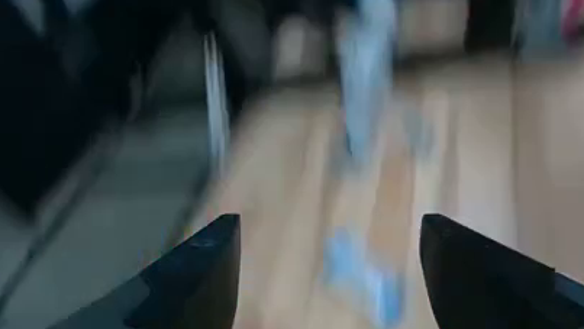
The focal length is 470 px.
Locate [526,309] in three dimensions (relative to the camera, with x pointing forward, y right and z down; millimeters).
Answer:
(69, 35, 21)

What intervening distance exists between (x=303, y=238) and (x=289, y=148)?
15.2 cm

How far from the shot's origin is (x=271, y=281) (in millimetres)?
479

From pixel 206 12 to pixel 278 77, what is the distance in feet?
0.482

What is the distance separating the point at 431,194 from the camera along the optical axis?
1.547ft

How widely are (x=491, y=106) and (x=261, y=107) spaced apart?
1.085 ft

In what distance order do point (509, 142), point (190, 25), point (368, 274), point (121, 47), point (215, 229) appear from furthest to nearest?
1. point (121, 47)
2. point (190, 25)
3. point (509, 142)
4. point (368, 274)
5. point (215, 229)

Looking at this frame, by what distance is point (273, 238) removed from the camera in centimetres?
51.9

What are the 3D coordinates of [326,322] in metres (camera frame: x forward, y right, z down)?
(0.422, 0.031, 0.141)

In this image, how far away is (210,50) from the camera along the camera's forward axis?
67.2 cm

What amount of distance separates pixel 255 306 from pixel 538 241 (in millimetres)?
264

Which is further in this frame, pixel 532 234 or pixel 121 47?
pixel 121 47

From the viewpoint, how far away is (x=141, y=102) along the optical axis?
2.802 ft

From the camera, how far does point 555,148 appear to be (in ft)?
1.475

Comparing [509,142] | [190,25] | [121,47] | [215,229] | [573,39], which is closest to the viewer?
[215,229]

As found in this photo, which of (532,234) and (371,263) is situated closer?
(532,234)

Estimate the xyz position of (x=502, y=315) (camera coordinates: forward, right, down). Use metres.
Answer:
(0.075, 0.034, 0.024)

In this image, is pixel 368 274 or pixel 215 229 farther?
pixel 368 274

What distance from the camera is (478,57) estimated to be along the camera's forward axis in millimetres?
589

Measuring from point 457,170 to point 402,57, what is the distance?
8.43 inches

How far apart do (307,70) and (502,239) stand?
1.297 ft

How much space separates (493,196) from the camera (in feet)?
1.448

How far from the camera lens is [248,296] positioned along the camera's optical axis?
47.7 cm
